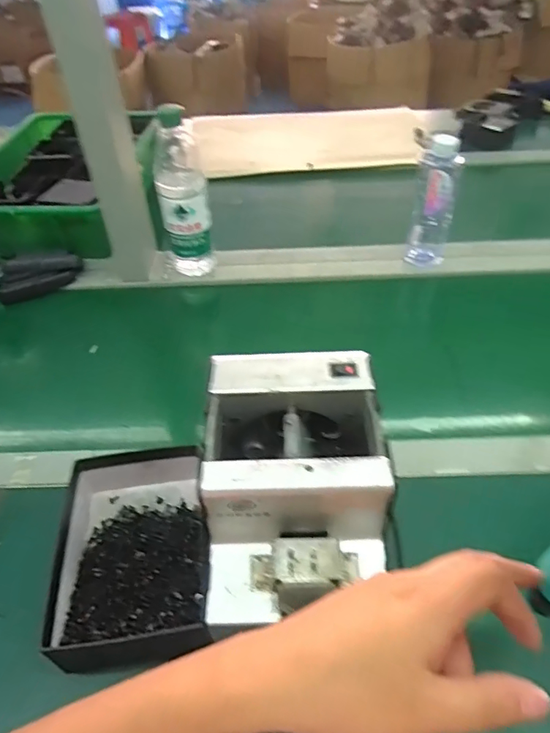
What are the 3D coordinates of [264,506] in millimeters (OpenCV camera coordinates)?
(-7, 91, 322)

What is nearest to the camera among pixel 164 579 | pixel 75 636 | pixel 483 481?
pixel 75 636

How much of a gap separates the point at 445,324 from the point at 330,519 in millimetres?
575

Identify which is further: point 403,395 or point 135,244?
point 403,395

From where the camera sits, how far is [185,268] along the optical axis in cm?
75.0

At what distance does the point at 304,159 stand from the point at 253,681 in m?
1.002

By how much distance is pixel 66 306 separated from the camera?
77.8cm

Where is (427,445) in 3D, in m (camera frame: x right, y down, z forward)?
(0.158, 0.081, 0.516)

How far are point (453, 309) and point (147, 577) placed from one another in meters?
0.651

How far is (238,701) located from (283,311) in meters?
0.673

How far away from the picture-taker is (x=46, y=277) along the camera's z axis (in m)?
0.721

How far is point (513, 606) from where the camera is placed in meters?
0.246

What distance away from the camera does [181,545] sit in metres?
0.430

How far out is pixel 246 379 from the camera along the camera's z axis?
0.376 m

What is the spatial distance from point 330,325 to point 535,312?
0.345 m

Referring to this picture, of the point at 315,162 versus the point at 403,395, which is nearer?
the point at 403,395

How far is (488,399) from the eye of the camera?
0.882 meters

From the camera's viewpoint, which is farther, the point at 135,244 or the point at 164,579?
the point at 135,244

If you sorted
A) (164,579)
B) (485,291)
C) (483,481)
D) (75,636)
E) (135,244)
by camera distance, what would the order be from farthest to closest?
(485,291) → (135,244) → (483,481) → (164,579) → (75,636)

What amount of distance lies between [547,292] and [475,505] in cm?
52.7

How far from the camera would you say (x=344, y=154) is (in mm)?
1079

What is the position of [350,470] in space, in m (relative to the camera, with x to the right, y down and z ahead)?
(0.048, 0.066, 0.318)

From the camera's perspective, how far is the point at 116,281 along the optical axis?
0.752 metres
